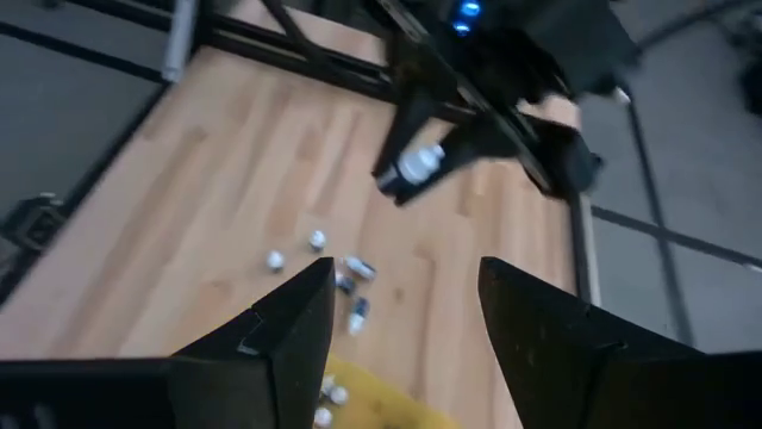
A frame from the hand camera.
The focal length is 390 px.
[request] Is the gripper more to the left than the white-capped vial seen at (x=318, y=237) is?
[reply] No.
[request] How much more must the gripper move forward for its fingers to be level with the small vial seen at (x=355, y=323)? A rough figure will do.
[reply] 32 centimeters.
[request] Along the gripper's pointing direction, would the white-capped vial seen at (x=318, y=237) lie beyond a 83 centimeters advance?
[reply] No.
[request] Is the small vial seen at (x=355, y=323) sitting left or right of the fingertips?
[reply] Left.
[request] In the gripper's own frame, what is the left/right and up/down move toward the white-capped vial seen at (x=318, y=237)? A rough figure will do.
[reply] Left by 9 centimeters, then down by 16 centimeters.
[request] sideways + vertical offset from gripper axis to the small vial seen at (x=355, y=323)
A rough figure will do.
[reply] Left by 4 centimeters, then down by 25 centimeters.
